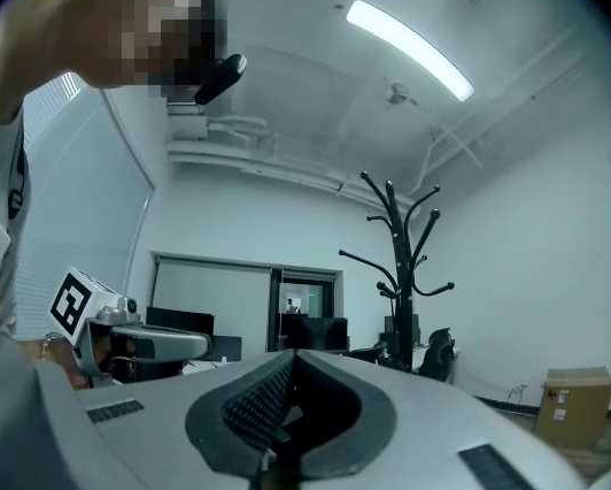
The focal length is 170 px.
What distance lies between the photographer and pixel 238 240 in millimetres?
1995

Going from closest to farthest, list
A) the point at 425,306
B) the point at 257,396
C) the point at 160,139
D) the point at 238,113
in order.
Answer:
the point at 257,396 < the point at 160,139 < the point at 238,113 < the point at 425,306

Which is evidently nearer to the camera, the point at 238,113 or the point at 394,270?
the point at 238,113

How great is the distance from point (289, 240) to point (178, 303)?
5.136 feet

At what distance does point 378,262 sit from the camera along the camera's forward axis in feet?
8.569

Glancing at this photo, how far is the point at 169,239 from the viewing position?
5.648ft

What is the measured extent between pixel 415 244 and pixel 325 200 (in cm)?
181.5

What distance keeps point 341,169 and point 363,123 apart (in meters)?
0.799

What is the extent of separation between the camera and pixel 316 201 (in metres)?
2.524

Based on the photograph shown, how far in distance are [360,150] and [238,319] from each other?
307.3 centimetres

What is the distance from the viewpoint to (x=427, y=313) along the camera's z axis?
2.389 metres

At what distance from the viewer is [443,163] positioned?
2.392 meters

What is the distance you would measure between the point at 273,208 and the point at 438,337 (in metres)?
2.443

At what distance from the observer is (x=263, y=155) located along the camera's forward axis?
1.955m

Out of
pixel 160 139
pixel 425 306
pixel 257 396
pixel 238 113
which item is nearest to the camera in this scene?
pixel 257 396

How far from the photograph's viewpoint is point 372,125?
7.306ft

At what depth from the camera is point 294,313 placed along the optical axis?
225.3cm

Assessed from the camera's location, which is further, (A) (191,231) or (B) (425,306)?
(B) (425,306)

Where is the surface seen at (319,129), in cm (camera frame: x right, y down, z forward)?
(22.2, -168.8, 231.2)

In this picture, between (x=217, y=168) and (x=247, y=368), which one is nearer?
(x=247, y=368)

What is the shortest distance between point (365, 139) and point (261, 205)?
6.254 feet

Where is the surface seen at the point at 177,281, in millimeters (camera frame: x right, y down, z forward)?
(-1519, 409, 1724)

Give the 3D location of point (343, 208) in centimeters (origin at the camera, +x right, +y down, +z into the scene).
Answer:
(59.8, -56.5, 266.2)
